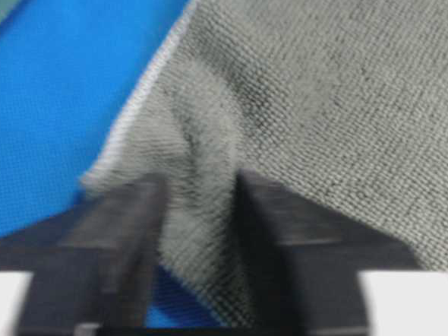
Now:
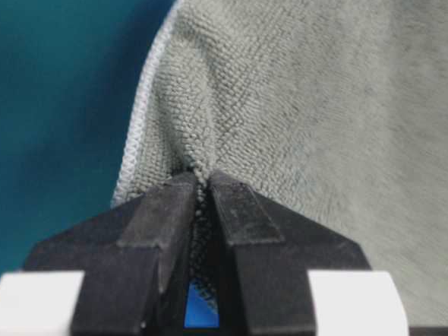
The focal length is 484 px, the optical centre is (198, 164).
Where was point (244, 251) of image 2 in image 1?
on the gripper
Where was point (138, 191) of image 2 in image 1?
moved
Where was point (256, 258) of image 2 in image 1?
on the gripper
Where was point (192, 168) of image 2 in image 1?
moved
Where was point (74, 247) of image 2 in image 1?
on the gripper
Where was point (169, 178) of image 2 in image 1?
moved
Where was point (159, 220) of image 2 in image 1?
on the gripper
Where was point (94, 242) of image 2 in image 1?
on the gripper
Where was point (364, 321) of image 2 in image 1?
on the gripper
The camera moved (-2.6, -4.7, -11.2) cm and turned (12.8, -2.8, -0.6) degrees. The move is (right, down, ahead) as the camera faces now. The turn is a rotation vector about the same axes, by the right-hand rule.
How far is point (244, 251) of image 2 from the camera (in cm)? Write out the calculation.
Match in image 1: it moves with the camera, so can't triangulate
Depth by eye ≈ 9.5 cm
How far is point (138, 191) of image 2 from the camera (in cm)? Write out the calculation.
Match in image 1: it moved, so can't triangulate
Depth by eye ≈ 14.6 cm
